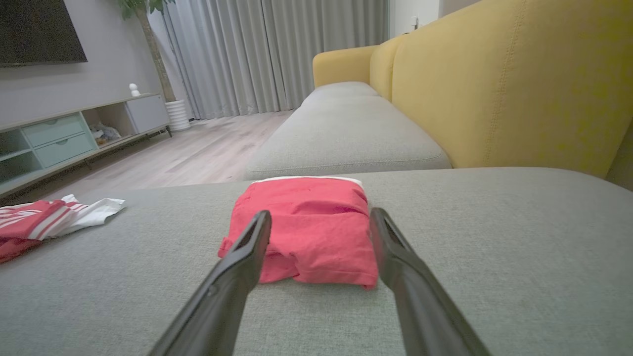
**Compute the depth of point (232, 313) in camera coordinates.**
About 6.9cm.

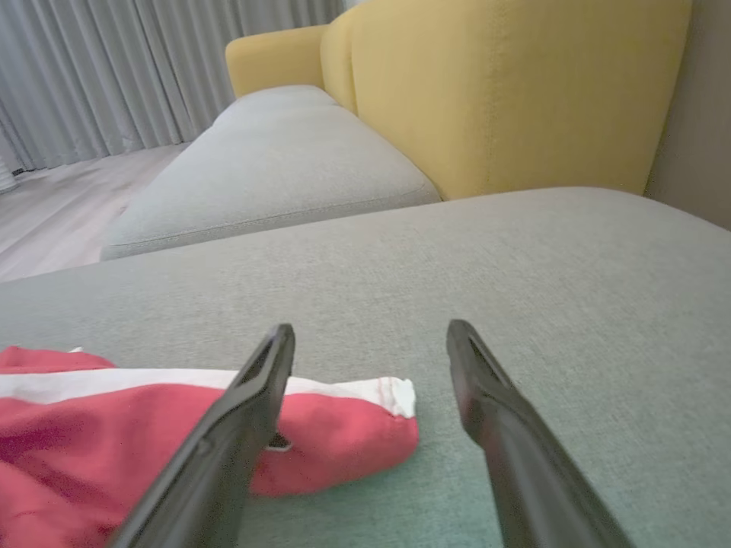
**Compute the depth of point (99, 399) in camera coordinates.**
About 12.9cm.

